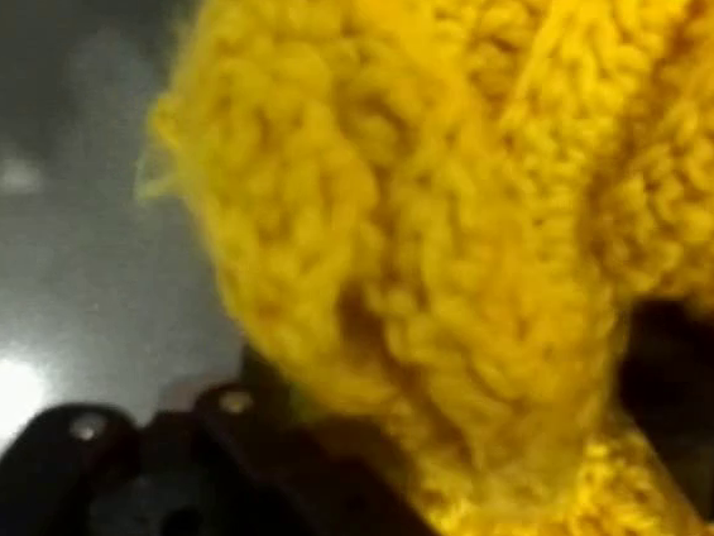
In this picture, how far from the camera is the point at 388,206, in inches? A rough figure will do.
Approximately 5 inches.
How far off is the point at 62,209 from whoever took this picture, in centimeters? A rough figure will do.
Approximately 23 centimeters.
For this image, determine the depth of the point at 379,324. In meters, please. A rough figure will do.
Approximately 0.13 meters.
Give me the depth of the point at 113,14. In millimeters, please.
Approximately 226 millimeters.
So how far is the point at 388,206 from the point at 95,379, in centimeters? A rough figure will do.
Approximately 13 centimeters.
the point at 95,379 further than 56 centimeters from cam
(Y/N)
N.
